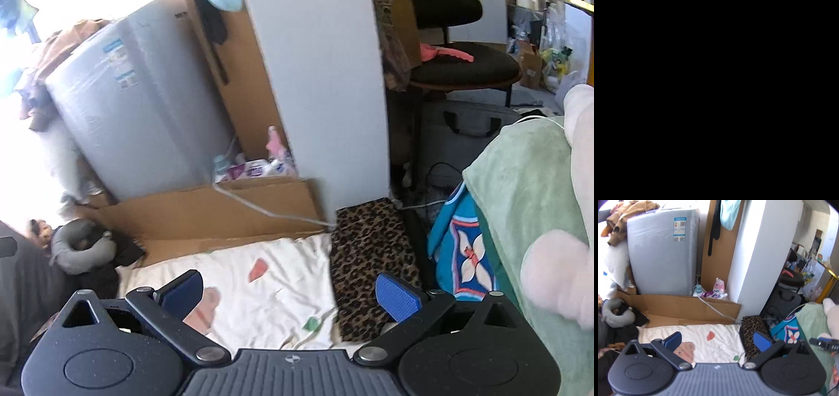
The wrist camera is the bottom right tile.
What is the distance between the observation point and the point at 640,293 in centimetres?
74.9

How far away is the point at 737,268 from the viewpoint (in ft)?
2.466

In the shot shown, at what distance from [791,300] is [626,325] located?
4.505 ft

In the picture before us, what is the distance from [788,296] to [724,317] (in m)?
0.639

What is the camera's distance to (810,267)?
1755 mm

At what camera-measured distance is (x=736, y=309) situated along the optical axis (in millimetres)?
786

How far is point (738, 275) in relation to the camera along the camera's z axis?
736 mm

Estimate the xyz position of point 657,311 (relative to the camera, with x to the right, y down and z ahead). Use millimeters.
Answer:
(-499, 41, 835)

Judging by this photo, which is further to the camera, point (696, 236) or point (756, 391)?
point (696, 236)

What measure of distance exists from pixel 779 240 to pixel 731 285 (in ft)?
1.634

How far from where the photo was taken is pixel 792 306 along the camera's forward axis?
0.916 metres

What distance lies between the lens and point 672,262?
62.1 cm

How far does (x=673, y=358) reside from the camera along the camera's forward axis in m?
0.067

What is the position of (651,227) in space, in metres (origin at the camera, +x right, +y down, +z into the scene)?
(-0.386, -0.462, 0.447)

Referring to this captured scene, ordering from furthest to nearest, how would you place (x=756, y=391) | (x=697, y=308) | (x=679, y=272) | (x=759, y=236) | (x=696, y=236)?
1. (x=697, y=308)
2. (x=679, y=272)
3. (x=696, y=236)
4. (x=759, y=236)
5. (x=756, y=391)

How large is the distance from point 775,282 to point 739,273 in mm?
247

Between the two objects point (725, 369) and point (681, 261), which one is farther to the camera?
point (681, 261)

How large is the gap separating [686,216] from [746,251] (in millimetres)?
410

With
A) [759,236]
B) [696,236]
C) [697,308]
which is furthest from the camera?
[697,308]

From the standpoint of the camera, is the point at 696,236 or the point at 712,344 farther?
the point at 712,344

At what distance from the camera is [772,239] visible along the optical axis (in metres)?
0.476

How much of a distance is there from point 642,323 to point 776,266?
972 millimetres

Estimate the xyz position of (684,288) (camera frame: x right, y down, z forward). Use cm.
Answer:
(-23.1, -12.9, 75.8)
